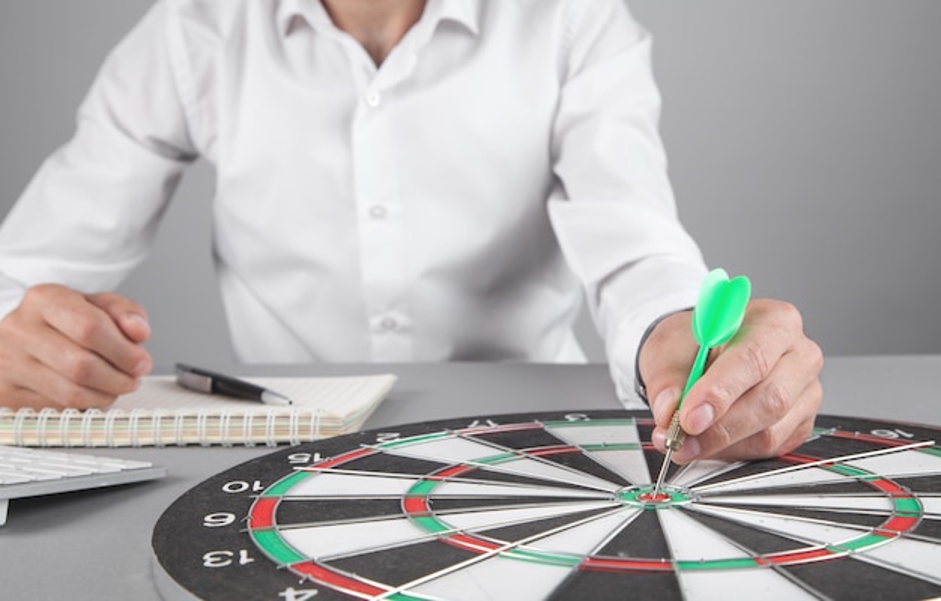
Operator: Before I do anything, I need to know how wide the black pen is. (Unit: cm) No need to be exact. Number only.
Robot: 1
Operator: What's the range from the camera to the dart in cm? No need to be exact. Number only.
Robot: 87
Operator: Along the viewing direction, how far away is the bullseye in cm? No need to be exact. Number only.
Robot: 82
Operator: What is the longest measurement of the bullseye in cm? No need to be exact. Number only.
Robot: 3
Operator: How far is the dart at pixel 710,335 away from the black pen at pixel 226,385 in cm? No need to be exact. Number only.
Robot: 34
